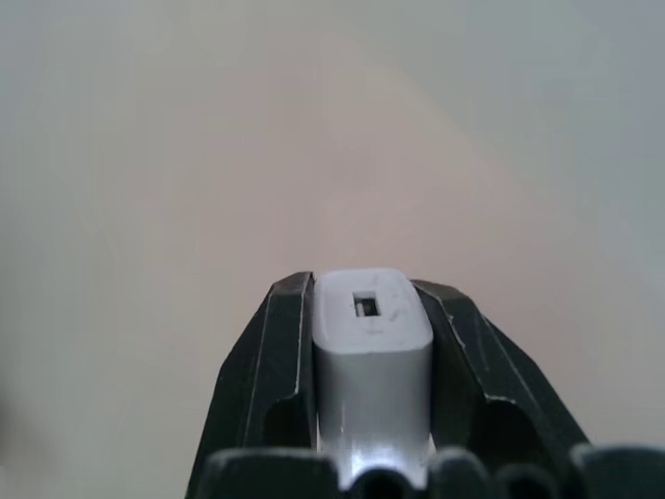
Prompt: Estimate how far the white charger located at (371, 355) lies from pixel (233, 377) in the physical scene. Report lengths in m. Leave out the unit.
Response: 0.023

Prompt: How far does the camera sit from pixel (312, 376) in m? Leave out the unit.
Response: 0.068

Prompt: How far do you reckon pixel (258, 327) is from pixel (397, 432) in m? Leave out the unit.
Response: 0.033

